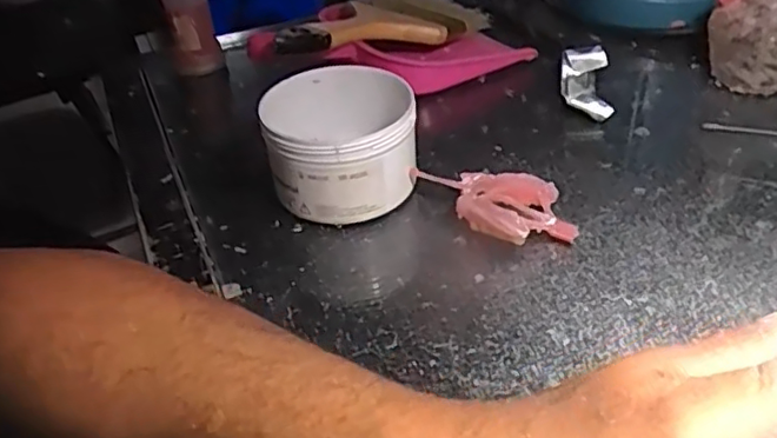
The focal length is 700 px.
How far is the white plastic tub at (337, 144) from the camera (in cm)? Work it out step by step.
Edges: (340, 64), (340, 225)
Physical size ≈ 10.1 cm
Size in pixels = 225 − 64 = 161 px
Distance from the camera = focal length × physical size / size in pixels = 700 × 10.1 / 161 = 43.9 cm
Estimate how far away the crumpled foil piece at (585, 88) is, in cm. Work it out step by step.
Edges: (589, 46), (598, 122)
Physical size ≈ 5.7 cm
Size in pixels = √((598 − 589)² + (122 − 46)²) = 77 px
Distance from the camera = focal length × physical size / size in pixels = 700 × 5.7 / 77 = 51.8 cm
